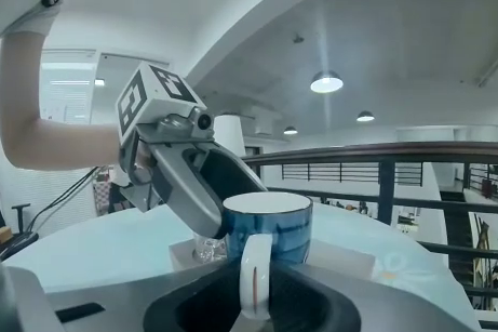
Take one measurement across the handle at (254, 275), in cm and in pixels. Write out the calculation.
Real size ≈ 1.8 cm
Endpoints: (240, 275), (270, 277)
Apparent size = √((270 − 240)² + (277 − 275)²) = 30 px
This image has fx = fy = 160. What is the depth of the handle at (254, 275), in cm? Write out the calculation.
Distance from the camera = focal length × real size / apparent size = 160 × 1.8 / 30 = 9.6 cm
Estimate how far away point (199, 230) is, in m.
0.110
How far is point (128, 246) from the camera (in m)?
0.315
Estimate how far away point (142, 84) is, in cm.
13.2
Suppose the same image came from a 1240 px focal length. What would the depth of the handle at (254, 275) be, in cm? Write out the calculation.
Distance from the camera = focal length × real size / apparent size = 1240 × 1.8 / 30 = 74.4 cm
